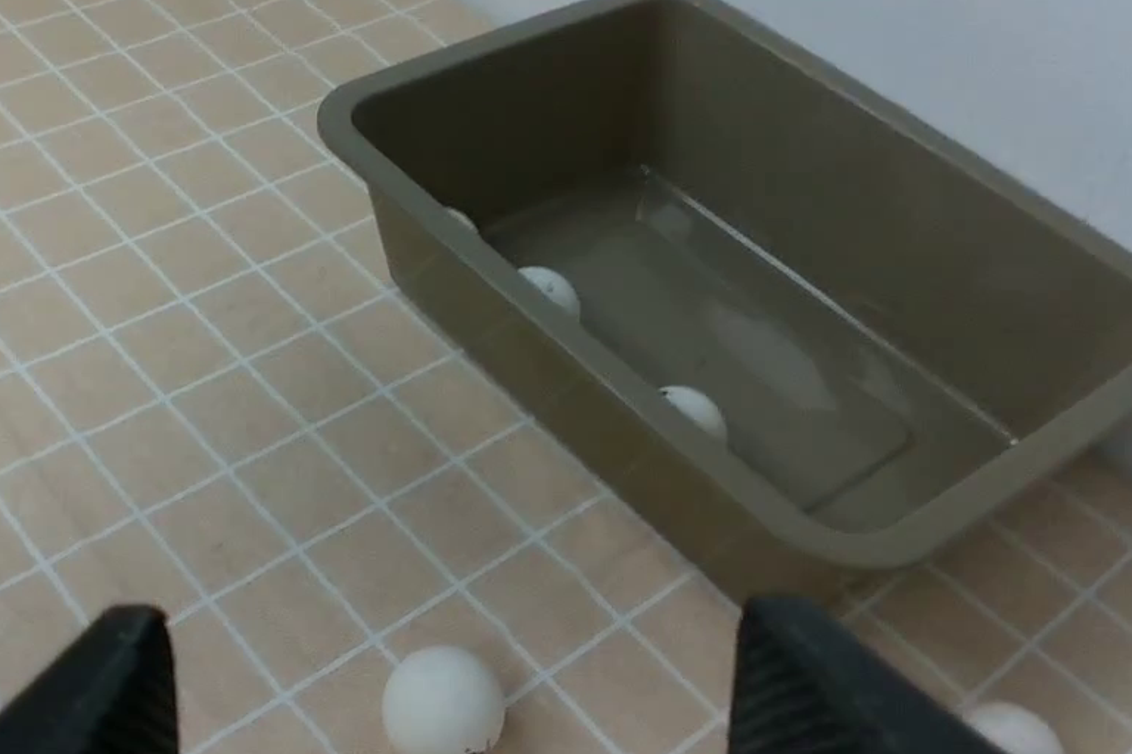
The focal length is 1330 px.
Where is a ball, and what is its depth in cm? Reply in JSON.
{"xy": [442, 698], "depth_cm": 42.2}
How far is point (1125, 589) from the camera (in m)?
0.517
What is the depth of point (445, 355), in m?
0.581
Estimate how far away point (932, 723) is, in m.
0.092
